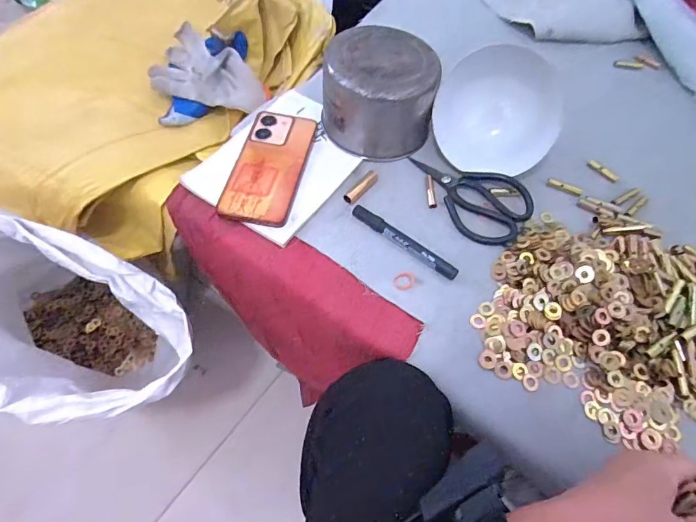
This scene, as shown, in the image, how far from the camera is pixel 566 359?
0.400 meters

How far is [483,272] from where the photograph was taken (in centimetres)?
45.4

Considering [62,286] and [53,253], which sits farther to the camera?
[62,286]

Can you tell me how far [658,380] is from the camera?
385 millimetres

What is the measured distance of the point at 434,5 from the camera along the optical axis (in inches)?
25.71

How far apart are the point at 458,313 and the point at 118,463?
28.12 inches

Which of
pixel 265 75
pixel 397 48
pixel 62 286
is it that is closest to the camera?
pixel 397 48

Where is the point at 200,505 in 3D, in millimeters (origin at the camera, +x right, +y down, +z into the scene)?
(-236, 397, 723)

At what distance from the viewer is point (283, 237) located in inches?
18.60

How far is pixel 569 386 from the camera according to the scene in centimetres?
39.3

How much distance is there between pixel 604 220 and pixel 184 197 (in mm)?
490

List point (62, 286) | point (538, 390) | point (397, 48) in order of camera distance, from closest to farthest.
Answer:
point (538, 390) < point (397, 48) < point (62, 286)

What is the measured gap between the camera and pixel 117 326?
0.862 metres

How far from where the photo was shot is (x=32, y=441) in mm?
793

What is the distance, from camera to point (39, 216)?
663 mm

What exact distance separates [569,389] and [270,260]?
0.329m

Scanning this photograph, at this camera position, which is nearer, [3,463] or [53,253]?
[53,253]

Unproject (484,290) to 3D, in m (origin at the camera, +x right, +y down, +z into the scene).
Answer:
(0.146, 0.032, 0.444)

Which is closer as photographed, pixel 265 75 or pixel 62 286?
pixel 265 75

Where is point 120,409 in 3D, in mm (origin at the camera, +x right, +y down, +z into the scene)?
(-267, 177, 539)

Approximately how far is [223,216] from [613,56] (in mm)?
612

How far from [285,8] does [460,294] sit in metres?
0.533

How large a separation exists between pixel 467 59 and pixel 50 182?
23.36 inches
